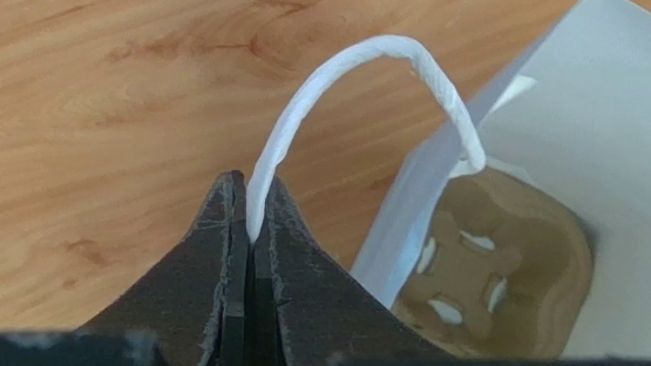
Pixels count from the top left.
> Am I right that the spot at <354, 310> is closer to the camera than the spot at <199, 94>, or not? Answer yes or no.
Yes
> How far is the spot at <55, 218> from me, looking through this camera in metres? No need to be exact.
About 0.44m
> camera to the spot at <297, 279> distance pls
Measure in metres. No need to be exact.
About 0.09m
> What's the distance from my viewpoint to the spot at <150, 9> in metres? No need to be exact.
About 0.47m
> Could you figure out which of the spot at <249, 194> and the spot at <329, 202> is farther away?
The spot at <329, 202>
